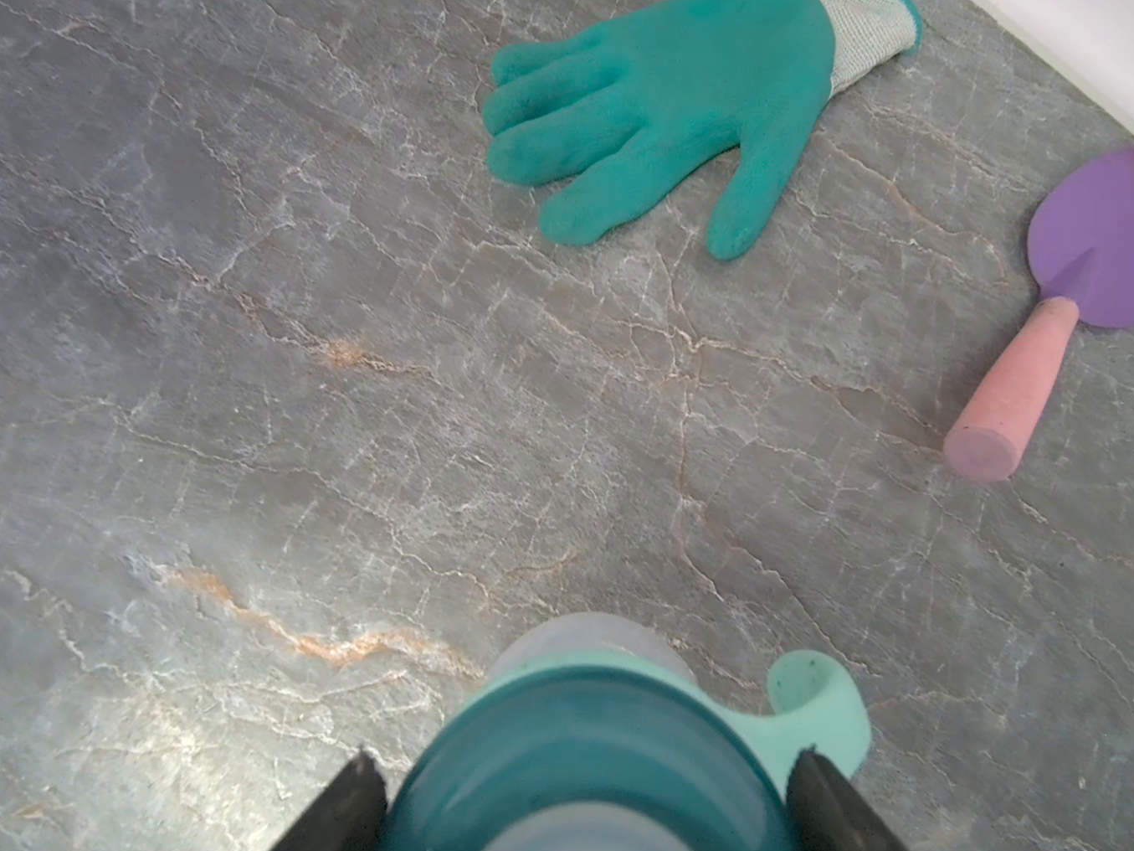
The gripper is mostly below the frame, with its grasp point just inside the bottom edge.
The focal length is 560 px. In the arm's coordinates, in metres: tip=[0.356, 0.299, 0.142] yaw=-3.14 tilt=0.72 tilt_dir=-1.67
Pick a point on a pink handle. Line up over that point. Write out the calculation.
Pink handle: at (1014, 392)
Spot straight below the gripper: (553, 700)
Gap right in the picture ≈ 0.180 m
Gap up in the picture ≈ 0.113 m
Picture right, in the arm's axes = (cos(yaw), sin(yaw)) = (cos(-3.14), sin(-3.14)) = (-1.000, -0.002)
Picture up, in the arm's axes = (-sin(yaw), cos(yaw)) = (0.002, -1.000)
Move = gap right × picture right + gap up × picture up = 0.180 × (-1.000, -0.002) + 0.113 × (0.002, -1.000) = (-0.180, -0.113) m
Goal = tip + move = (0.356, 0.299) + (-0.180, -0.113) = (0.176, 0.186) m
Length of the move = √((-0.180)² + (-0.113)²) = 0.213 m
Lined up before moving (within 0.02 m)? 0.213 ≥ 0.02, so no
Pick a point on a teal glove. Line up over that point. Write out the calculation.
Teal glove: at (659, 116)
Spot straight below the gripper: (553, 700)
Gap right in the picture ≈ 0.041 m
Gap up in the picture ≈ 0.235 m
Picture right, in the arm's axes = (cos(yaw), sin(yaw)) = (cos(-3.14), sin(-3.14)) = (-1.000, -0.002)
Picture up, in the arm's axes = (-sin(yaw), cos(yaw)) = (0.002, -1.000)
Move = gap right × picture right + gap up × picture up = 0.041 × (-1.000, -0.002) + 0.235 × (0.002, -1.000) = (-0.041, -0.235) m
Goal = tip + move = (0.356, 0.299) + (-0.041, -0.235) = (0.315, 0.064) m
Length of the move = √((-0.041)² + (-0.235)²) = 0.239 m
Lined up before moving (within 0.02 m)? 0.239 ≥ 0.02, so no
